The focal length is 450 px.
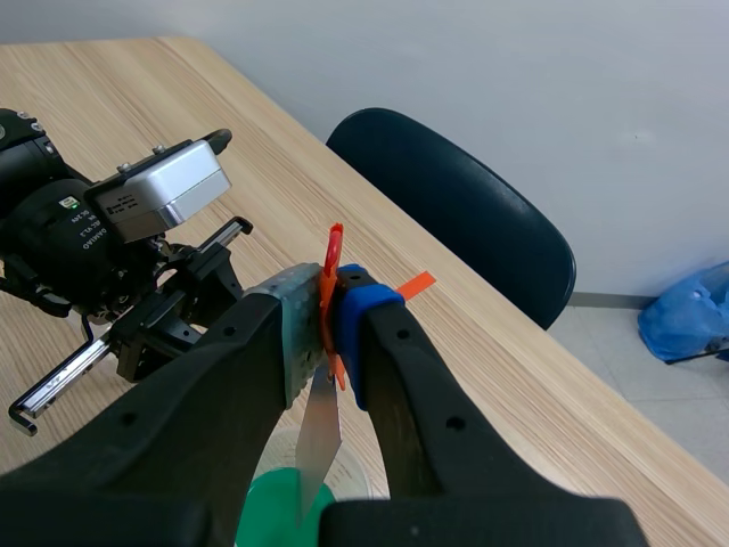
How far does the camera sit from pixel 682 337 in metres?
1.55

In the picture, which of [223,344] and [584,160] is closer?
[223,344]

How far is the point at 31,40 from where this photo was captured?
2.514 feet

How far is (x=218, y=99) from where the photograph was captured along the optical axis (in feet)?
2.29

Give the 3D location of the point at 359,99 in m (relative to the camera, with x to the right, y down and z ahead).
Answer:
(-0.025, -0.366, 0.950)

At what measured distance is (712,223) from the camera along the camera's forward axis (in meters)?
1.44

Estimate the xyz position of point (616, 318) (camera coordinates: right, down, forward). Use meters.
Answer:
(0.955, 0.185, 1.722)

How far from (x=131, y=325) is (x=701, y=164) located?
4.902ft

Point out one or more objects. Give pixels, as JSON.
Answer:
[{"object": "orange tie", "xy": [334, 256]}]

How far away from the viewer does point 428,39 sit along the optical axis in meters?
0.88

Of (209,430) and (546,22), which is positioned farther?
(546,22)

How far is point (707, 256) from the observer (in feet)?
5.17

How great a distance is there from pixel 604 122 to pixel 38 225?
1188mm

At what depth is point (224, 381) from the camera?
78 mm

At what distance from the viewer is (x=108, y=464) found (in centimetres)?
5.4

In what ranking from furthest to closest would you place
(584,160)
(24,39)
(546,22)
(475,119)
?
(584,160)
(475,119)
(546,22)
(24,39)

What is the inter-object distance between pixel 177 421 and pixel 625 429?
1.773 feet

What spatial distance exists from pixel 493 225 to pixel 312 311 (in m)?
0.53
